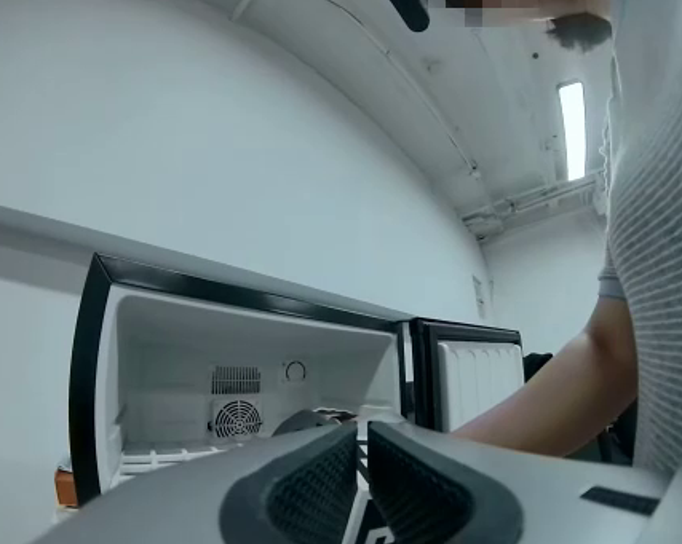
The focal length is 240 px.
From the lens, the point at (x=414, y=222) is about 1.9 m away.
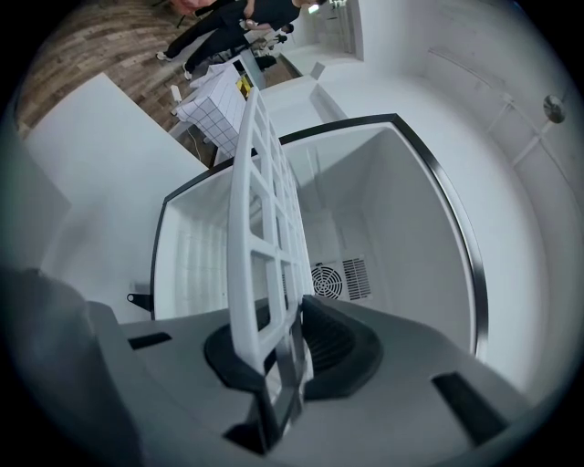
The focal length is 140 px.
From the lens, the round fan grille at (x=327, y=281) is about 0.3 m away.
